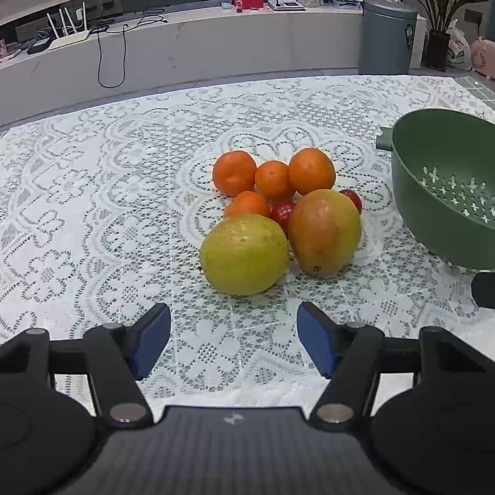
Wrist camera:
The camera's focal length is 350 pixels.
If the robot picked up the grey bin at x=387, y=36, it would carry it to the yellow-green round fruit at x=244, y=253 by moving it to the left in the frame.
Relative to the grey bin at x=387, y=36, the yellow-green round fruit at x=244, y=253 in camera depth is closer.
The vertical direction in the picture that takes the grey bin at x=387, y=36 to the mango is down.
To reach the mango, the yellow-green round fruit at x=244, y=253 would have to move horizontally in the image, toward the right.
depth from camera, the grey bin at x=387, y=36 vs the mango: farther
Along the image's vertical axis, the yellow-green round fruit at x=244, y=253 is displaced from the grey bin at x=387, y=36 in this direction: down.
